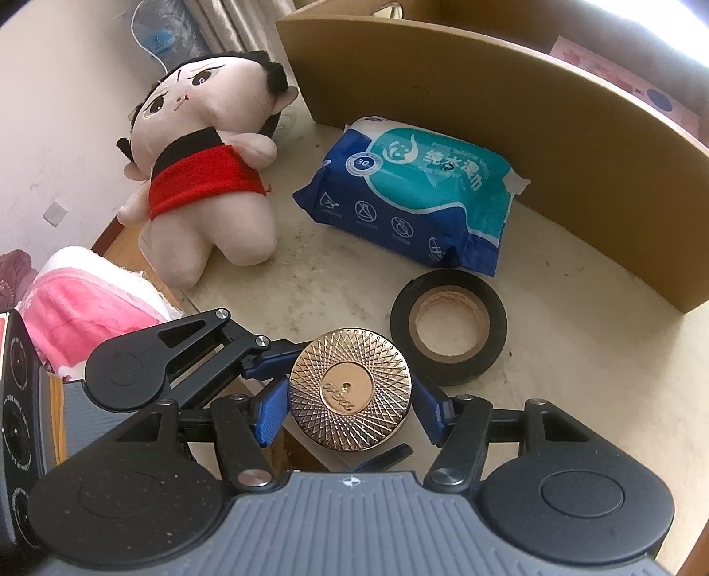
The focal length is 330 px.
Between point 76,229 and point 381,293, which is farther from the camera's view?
point 76,229

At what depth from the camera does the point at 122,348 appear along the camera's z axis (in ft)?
0.456

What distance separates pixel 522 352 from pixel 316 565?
0.588 feet

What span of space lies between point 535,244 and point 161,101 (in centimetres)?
31.3

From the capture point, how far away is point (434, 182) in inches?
6.56

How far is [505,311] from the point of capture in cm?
19.2

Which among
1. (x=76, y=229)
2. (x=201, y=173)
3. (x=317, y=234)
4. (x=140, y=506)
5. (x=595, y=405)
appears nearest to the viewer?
(x=140, y=506)

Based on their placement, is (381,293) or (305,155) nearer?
(381,293)

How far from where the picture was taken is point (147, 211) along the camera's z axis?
225mm

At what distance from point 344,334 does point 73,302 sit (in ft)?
1.729

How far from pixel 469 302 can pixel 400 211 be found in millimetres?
67

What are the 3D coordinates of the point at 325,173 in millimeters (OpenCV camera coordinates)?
(-17, -81, 195)

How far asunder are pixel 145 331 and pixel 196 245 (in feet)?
0.331

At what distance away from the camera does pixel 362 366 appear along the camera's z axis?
0.427 feet

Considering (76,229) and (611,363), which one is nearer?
(611,363)

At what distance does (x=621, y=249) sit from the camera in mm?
174

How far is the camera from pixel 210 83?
0.656 ft

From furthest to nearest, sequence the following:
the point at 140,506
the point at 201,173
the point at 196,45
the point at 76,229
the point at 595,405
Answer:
the point at 76,229 > the point at 196,45 > the point at 201,173 > the point at 595,405 > the point at 140,506

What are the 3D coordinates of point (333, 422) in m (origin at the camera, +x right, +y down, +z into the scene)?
(-0.008, 0.045, 0.122)

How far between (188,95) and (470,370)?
27.8 cm

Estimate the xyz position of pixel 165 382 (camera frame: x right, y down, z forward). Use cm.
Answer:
(-8.9, 3.7, 13.8)

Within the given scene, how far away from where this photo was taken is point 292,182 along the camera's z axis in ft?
0.898

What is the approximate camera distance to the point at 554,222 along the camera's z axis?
0.676 feet
